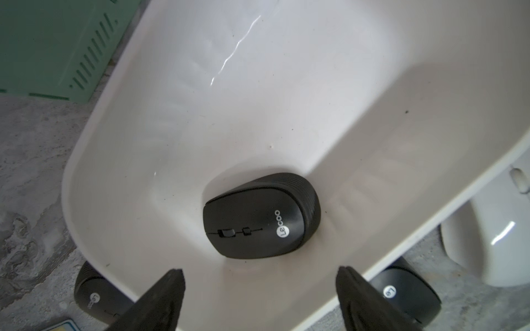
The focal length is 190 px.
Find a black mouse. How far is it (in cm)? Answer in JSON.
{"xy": [262, 218], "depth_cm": 13.6}
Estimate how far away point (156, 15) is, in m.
0.08
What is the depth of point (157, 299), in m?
0.07
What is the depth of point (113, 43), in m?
0.14
